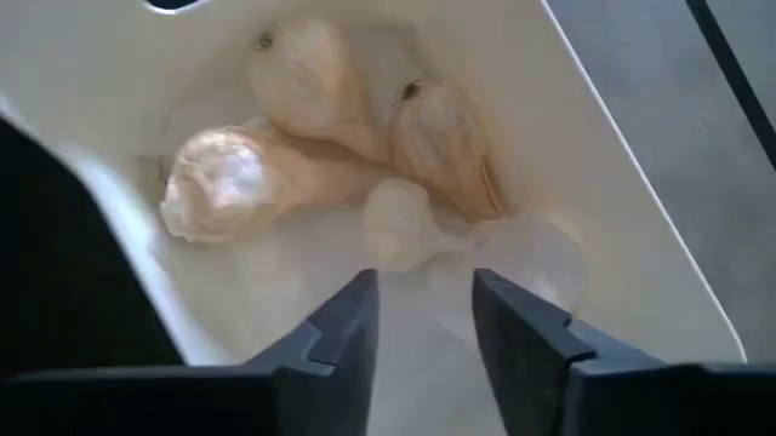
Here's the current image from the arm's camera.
Would a 20 mm advance of the TCP along its approach vector fall short of the garlic bulb @ (406, 224)? Write 1 for yes and 0 for no.
1

To line the hand up with the garlic bulb @ (406, 224), how far left or right, and how far up or down?
7 mm to the left, 1 mm up

